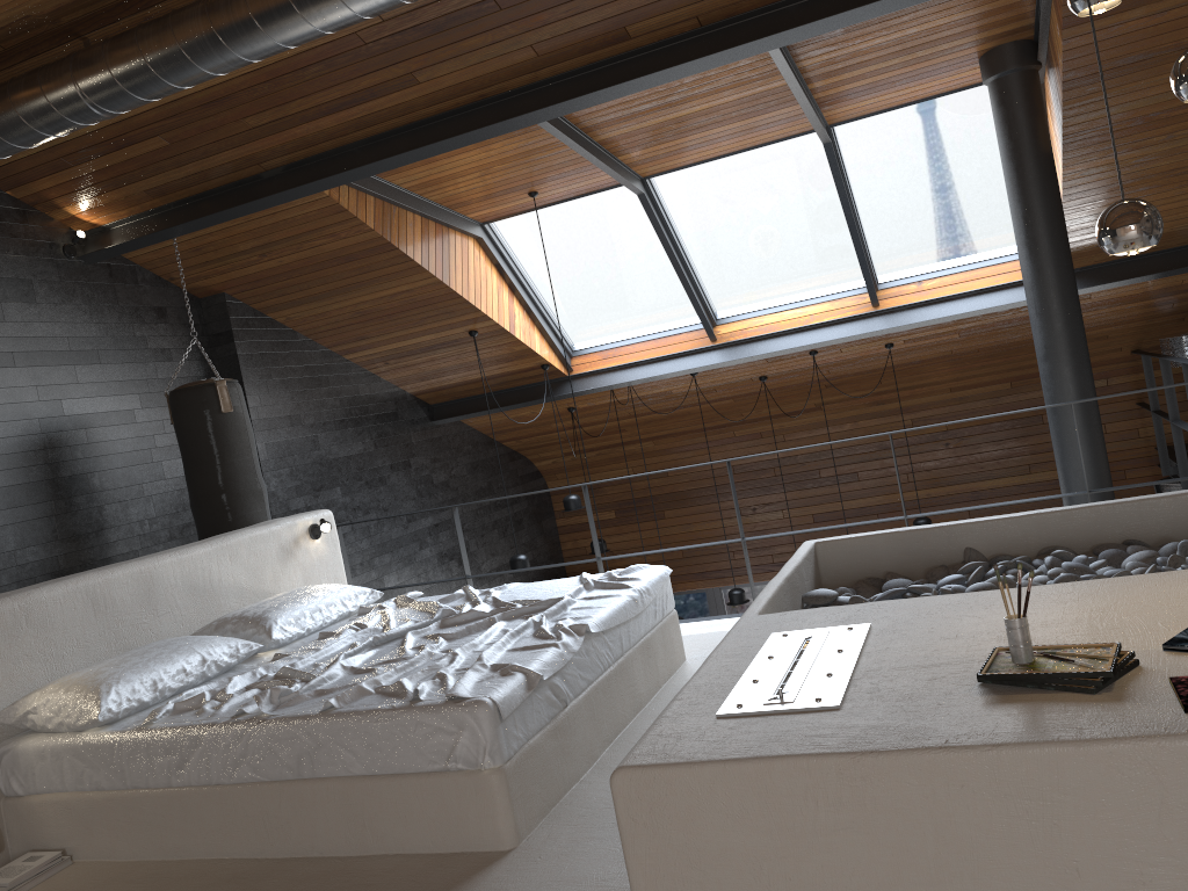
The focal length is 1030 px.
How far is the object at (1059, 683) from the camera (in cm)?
232.3
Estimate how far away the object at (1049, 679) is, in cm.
232.4
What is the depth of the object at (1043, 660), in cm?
231.9
